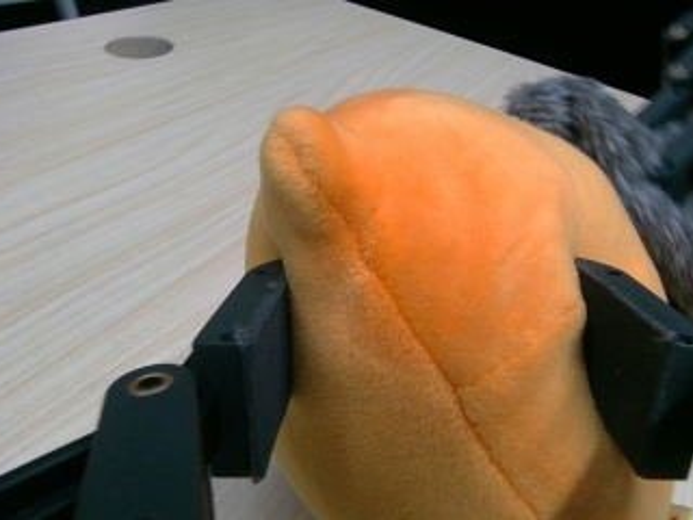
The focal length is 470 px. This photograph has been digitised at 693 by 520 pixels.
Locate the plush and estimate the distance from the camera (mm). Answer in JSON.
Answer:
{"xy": [451, 250], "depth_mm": 78}

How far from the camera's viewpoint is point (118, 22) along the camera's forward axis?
1.407ft

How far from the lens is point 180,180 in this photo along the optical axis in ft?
0.860

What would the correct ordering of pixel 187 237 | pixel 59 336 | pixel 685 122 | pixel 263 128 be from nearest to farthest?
pixel 685 122 < pixel 59 336 < pixel 187 237 < pixel 263 128

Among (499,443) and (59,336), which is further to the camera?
(59,336)

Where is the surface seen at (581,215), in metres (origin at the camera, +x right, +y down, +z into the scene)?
(0.048, -0.009, 0.092)

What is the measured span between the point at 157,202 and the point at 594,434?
22.8 centimetres

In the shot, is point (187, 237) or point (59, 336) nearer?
point (59, 336)

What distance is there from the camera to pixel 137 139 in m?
0.289

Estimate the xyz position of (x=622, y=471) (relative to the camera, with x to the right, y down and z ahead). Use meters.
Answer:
(0.046, 0.035, 0.074)

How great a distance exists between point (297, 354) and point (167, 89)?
310 mm

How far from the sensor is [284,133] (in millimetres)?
76

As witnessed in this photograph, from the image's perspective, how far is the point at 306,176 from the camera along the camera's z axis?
76 millimetres

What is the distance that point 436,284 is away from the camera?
0.076m

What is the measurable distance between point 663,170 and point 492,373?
0.117 metres

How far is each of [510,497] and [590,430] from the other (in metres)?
0.018

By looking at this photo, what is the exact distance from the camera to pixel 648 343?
2.51 inches

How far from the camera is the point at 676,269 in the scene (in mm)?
141
